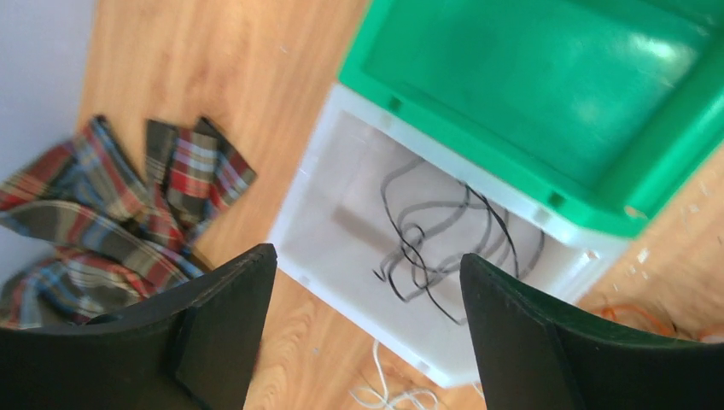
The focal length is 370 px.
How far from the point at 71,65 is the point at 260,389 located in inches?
14.80

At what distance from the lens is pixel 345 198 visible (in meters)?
0.292

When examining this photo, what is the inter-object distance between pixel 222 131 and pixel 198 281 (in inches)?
9.90

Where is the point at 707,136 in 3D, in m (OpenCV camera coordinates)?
(0.158, -0.034, 0.170)

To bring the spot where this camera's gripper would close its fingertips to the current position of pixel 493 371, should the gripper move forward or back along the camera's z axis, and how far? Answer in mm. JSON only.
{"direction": "back", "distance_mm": 41}

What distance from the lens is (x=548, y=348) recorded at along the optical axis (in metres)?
0.076

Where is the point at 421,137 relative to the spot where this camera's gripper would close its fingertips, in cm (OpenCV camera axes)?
(2.7, -5.4, 3.3)

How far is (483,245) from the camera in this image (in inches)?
10.29

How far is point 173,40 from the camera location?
0.316 meters

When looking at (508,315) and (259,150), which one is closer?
(508,315)

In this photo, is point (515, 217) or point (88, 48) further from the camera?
point (88, 48)

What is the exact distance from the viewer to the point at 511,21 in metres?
0.222

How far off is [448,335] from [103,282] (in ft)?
1.072

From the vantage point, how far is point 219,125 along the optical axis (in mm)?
322

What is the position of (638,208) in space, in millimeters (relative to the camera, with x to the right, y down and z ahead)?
(138, 0, 186)

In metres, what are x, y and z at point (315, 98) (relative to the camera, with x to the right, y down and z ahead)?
(-0.041, -0.085, 0.283)

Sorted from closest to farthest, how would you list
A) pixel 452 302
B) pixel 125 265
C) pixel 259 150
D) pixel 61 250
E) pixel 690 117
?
1. pixel 690 117
2. pixel 452 302
3. pixel 259 150
4. pixel 125 265
5. pixel 61 250

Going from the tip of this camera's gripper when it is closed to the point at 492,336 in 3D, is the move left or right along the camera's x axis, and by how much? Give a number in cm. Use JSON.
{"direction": "right", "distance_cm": 3.8}

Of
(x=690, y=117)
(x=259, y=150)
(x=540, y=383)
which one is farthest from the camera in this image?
(x=259, y=150)

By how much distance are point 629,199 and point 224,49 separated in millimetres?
304

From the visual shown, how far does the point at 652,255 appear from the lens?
22.8cm

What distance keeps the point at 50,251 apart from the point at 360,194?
409 mm

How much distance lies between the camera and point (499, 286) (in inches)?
4.08

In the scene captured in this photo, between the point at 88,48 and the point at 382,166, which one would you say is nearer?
the point at 382,166

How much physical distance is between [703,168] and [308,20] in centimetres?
26.9

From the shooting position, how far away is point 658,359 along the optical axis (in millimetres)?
48

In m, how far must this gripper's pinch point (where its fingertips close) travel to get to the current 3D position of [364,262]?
0.110
